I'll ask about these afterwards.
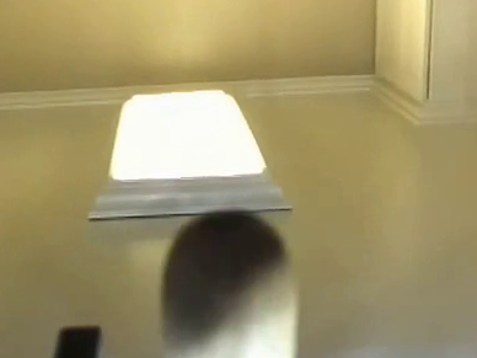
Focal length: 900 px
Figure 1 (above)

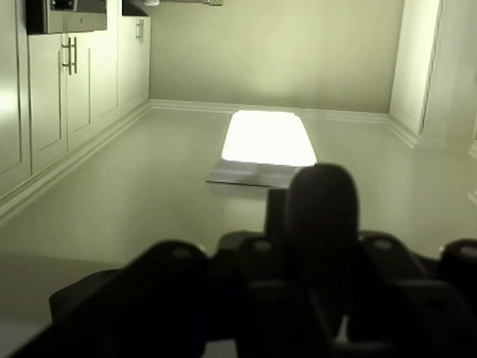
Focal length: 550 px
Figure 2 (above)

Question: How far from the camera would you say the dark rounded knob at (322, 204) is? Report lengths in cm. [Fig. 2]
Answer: 13

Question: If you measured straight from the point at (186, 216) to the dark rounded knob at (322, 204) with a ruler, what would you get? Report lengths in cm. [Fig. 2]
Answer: 188

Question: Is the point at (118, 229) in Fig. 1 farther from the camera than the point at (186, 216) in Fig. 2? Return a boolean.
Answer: true

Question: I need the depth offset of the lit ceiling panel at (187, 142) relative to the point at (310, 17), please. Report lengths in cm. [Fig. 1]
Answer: -130

